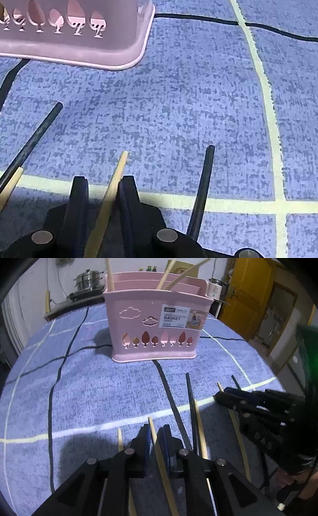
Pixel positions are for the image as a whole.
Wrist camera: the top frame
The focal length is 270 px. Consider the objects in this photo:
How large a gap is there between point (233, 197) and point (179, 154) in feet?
0.119

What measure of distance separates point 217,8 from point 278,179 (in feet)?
0.534

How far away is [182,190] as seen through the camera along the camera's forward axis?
129 mm

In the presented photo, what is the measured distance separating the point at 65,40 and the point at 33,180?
0.307 ft

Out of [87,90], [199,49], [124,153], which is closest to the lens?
[124,153]

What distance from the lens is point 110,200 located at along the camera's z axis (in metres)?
0.122

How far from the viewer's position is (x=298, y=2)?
10.35 inches

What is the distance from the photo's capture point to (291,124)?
15.8cm

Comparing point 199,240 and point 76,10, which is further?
point 76,10

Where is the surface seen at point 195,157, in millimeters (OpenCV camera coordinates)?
(20, 15, 140)

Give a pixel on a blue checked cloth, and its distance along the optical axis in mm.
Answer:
(189, 97), 161 mm

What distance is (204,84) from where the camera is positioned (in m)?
0.168

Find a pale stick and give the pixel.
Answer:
(89,256)

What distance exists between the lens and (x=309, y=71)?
7.45 inches

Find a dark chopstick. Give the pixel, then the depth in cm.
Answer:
(15, 166), 12.4 cm

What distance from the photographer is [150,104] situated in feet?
0.508

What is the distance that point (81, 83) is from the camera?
160 mm

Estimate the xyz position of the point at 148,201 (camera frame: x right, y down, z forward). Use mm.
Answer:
(-4, 34, 124)

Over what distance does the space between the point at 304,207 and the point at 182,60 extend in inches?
4.81
